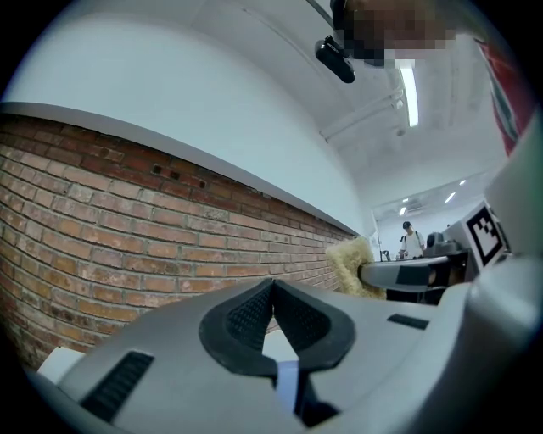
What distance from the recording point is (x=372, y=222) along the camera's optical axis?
2.503 meters

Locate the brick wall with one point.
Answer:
(101, 238)

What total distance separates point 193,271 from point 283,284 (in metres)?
0.463

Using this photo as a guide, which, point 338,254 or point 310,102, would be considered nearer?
point 338,254

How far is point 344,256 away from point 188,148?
544mm

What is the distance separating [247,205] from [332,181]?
1.140 metres

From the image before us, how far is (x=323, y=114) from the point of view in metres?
1.713

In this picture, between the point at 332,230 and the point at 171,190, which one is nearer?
the point at 171,190

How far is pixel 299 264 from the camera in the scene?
0.842 m

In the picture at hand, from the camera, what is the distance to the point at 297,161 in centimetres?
87.3

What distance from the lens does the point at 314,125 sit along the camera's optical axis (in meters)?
1.615

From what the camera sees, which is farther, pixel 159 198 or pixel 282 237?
pixel 282 237

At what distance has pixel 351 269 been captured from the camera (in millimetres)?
124

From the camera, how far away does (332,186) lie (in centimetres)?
130.6

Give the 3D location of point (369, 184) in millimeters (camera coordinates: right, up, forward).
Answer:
(2388, 814, 2624)

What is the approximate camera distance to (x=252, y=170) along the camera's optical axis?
549 mm

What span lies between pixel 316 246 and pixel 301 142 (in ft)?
3.044

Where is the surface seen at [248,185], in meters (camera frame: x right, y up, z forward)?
(-0.116, 0.165, 0.630)
